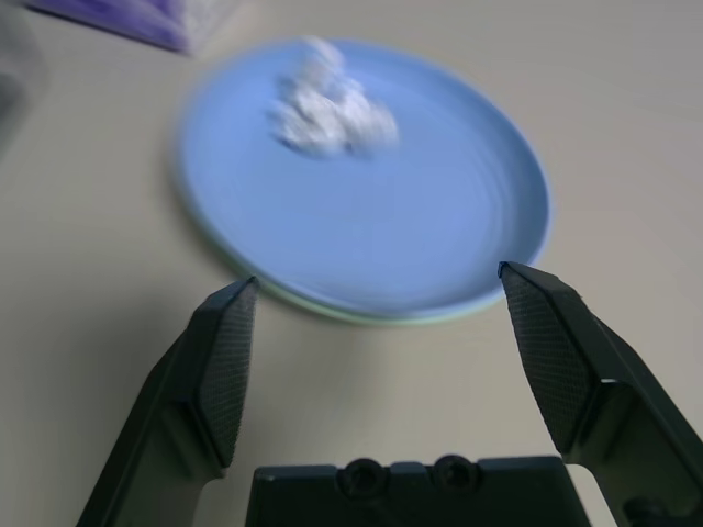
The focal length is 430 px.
From the camera, how far is the spot at (582, 93)? Answer in mm. Roughly is fine.
Estimated at 353 mm.
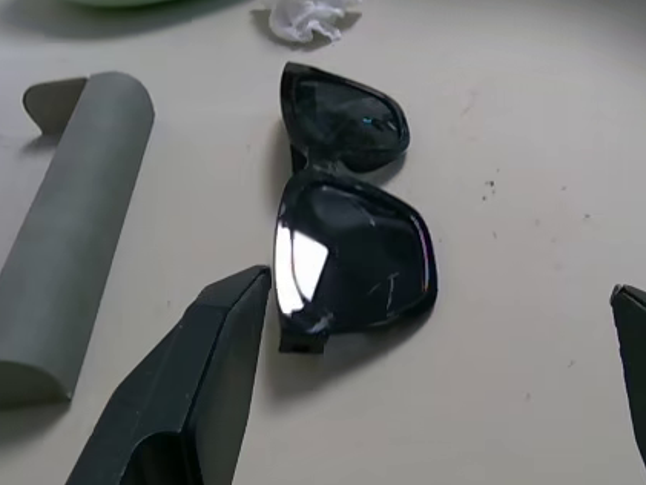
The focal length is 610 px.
From the camera, how far is the spot at (160, 310)? Answer in mm. Roughly is fine.
Estimated at 223 mm.
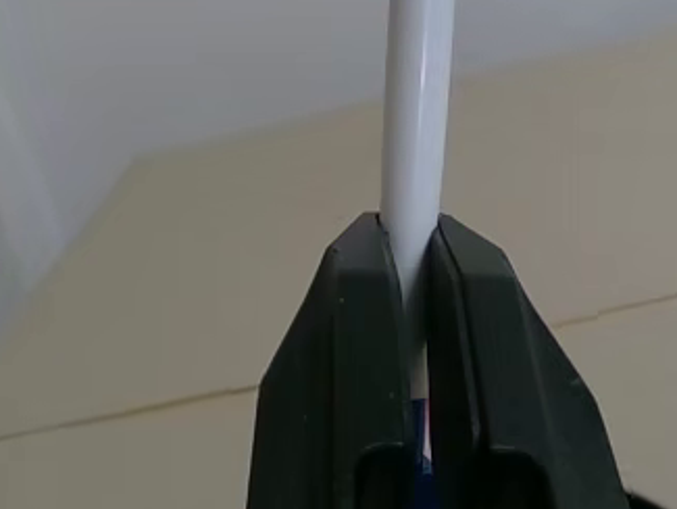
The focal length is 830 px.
From the camera, how far is the white marker at (419, 94)? Answer in mm. Roughly is fine.
Estimated at 115 mm.
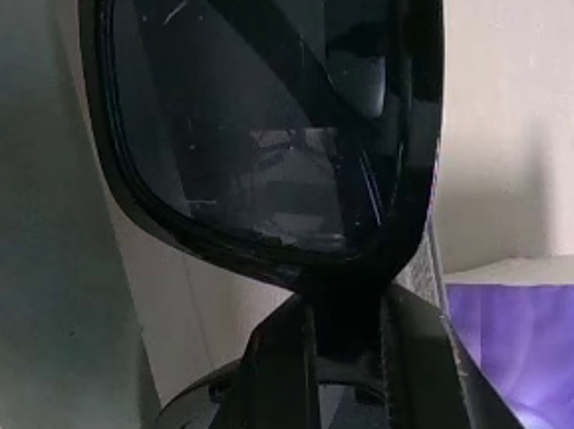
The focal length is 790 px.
From the camera, how far is the black sunglasses at (269, 78)? Answer in mm. Roughly is fine.
Estimated at 118 mm.
